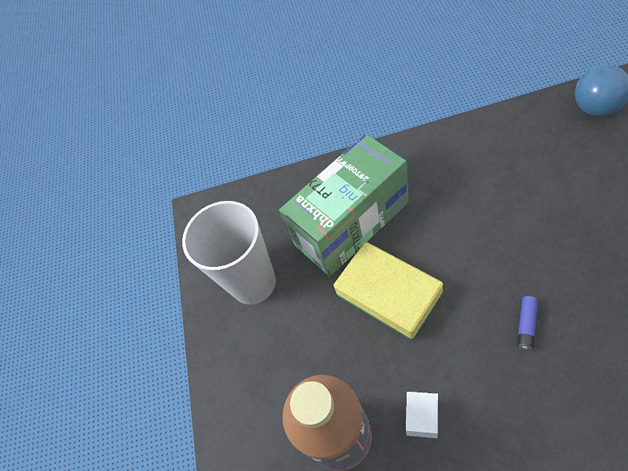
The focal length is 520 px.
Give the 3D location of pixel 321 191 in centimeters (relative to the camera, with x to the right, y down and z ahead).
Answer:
(0.8, -4.6, 53.8)

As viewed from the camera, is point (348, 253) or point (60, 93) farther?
point (60, 93)

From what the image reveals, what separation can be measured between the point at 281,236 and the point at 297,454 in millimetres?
240

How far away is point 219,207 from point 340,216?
0.120 metres

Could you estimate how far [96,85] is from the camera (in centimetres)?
198.7

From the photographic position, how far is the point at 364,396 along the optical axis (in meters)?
0.507

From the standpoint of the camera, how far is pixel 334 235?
52.5 cm

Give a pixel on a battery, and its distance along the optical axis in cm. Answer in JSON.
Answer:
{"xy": [527, 323], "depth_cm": 49.8}

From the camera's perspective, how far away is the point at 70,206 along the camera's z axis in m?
1.706

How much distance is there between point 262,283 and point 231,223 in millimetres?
70

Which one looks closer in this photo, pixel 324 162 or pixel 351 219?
pixel 351 219

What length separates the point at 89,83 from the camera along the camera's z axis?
199.9 cm

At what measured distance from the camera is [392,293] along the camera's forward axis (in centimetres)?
52.2

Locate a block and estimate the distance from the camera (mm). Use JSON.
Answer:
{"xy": [421, 414], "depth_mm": 463}

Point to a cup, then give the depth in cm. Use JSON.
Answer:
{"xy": [224, 245], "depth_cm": 56.1}

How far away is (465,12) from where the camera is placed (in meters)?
1.812

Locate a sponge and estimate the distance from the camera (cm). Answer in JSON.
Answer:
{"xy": [388, 290], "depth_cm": 52.5}

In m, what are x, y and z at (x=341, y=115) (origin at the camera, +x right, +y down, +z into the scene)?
(0.087, -0.385, 1.683)

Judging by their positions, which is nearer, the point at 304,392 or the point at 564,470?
the point at 304,392

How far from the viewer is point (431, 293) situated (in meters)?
0.515

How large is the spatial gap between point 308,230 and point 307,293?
0.288 ft
